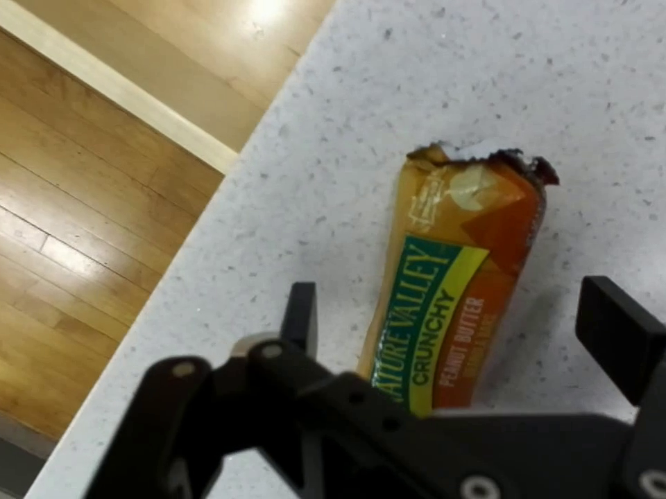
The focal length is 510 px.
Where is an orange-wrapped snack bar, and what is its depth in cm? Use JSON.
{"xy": [470, 203], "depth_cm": 14.3}
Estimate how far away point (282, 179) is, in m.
0.167
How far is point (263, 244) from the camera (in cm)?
17.7
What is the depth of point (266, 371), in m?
0.106
